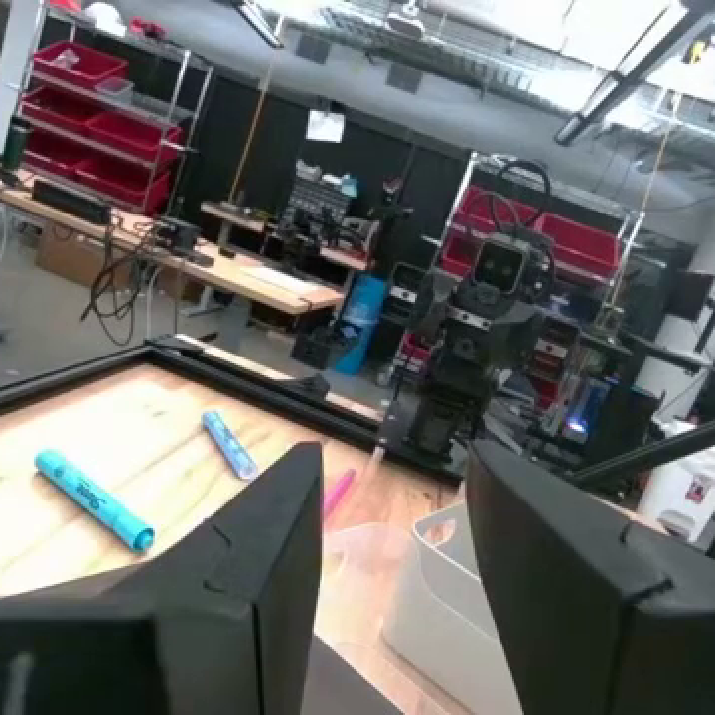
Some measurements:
The left/right displacement of the blue marker @ <54, 467> relative to the tool tip is 22.1 cm left.
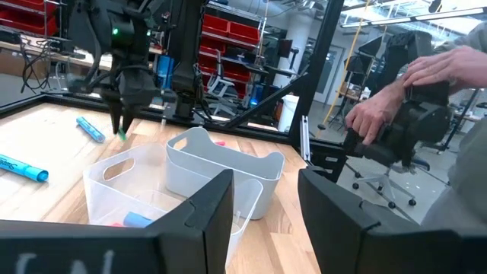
The left/right displacement of the blue marker @ <26, 167> relative to the tool tip is 33.6 cm left.
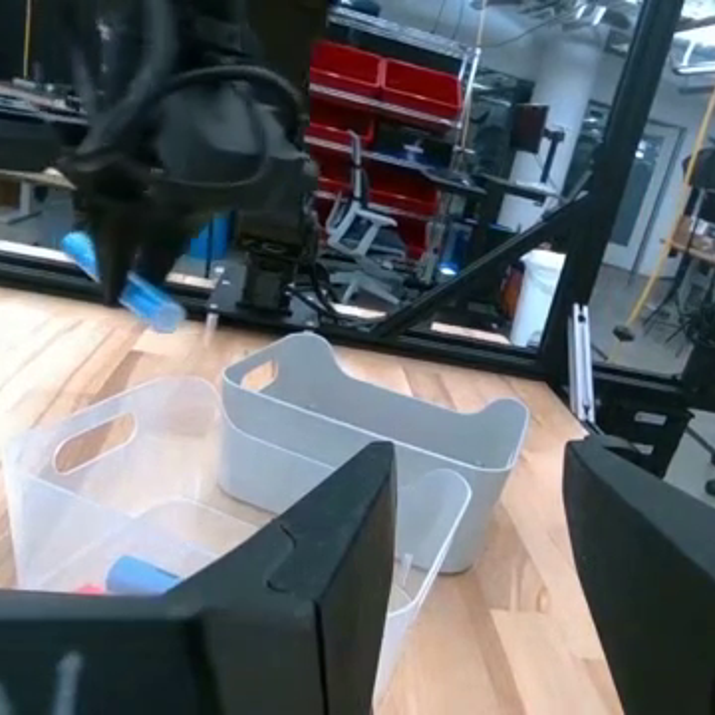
The left/right displacement of the blue marker @ <145, 298> relative to the tool tip is 16.5 cm left.
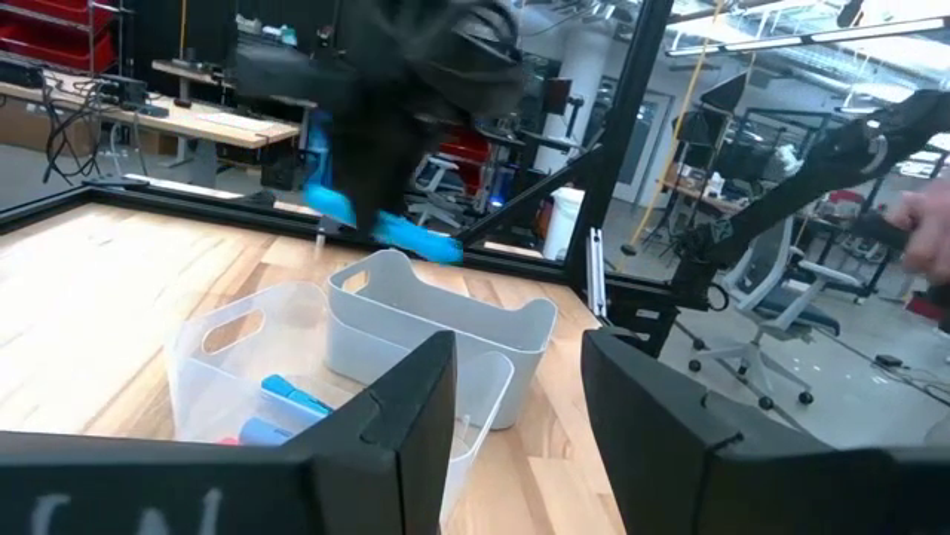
The left/right displacement of the blue marker @ <397, 232> relative to the tool tip is 6.4 cm left.
